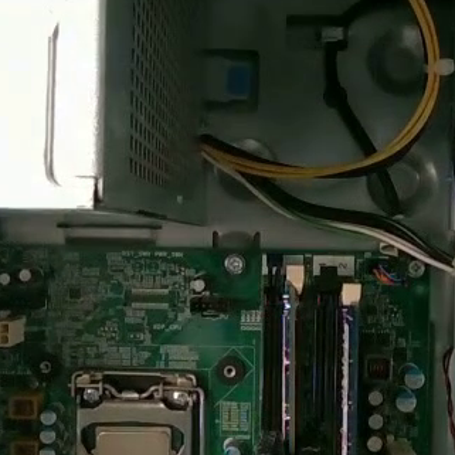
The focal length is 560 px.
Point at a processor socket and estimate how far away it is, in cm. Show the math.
Position in the image: (139, 417)
Opposite edges: (77, 448), (203, 444)
Span in the image = √((203 - 77)² + (448 - 444)²) = 126 px
Real span ≈ 5.0 cm
Distance = focal length × real span / span in the image = 560 × 5.0 / 126 = 22.2 cm
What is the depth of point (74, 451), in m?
0.224
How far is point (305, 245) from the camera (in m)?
0.233
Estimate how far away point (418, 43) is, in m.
0.236
